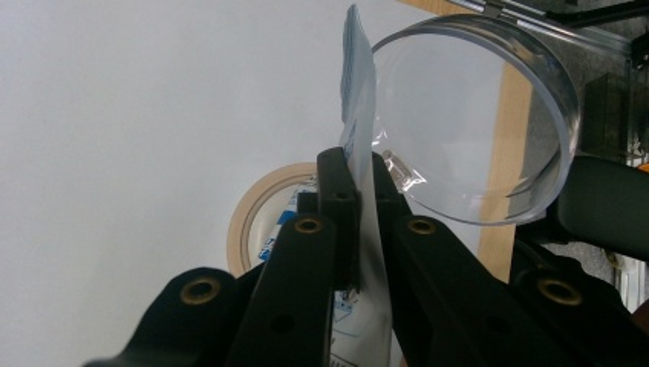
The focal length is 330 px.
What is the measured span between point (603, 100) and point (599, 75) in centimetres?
10.4

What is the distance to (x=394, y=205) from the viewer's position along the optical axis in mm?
89

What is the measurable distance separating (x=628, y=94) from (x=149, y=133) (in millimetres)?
1493

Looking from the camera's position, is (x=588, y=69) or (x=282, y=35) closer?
(x=282, y=35)

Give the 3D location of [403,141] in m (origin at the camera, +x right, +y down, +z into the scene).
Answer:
(0.035, -0.019, 0.148)

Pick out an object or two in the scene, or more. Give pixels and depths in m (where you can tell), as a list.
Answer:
- clear round container (489, 92)
- tape roll (250, 222): 0.156 m

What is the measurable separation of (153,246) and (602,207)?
16.39 inches

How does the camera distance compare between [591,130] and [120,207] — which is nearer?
[120,207]

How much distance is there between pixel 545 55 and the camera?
0.290 feet

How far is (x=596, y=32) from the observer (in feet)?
3.848

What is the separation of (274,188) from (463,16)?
0.104m

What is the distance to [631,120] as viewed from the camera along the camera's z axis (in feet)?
3.643

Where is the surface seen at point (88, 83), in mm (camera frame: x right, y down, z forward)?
(-176, -75, 245)

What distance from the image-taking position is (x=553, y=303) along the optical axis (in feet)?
0.191

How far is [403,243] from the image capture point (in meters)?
0.072

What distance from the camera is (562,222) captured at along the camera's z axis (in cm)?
33.6

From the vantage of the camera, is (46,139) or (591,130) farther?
(591,130)

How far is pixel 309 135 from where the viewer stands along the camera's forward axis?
0.265 m
